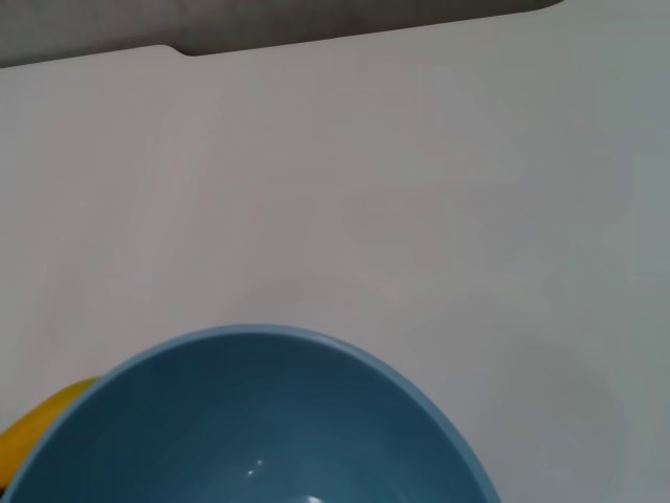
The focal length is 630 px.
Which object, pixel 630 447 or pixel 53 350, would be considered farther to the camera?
pixel 53 350

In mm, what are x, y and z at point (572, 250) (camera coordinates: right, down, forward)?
(124, -1, 345)

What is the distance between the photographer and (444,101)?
0.432 meters

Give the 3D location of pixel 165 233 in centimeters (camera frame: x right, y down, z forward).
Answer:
(-12.2, -1.4, 43.9)

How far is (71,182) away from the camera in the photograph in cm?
50.1

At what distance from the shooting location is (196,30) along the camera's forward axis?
56.6 centimetres

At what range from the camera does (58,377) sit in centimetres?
39.4

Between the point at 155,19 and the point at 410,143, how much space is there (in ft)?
0.940

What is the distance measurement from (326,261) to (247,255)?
5.5 cm

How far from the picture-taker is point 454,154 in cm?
40.4

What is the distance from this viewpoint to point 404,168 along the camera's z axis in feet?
1.343

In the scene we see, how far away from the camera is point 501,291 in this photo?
0.342 metres

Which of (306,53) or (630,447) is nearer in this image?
(630,447)

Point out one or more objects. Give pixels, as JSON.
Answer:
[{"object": "banana", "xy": [31, 430]}, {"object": "bowl", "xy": [263, 420]}]

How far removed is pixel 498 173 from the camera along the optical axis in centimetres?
38.7

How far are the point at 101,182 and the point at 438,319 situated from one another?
0.965 feet

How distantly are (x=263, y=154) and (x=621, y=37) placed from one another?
9.91 inches

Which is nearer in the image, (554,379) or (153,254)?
(554,379)
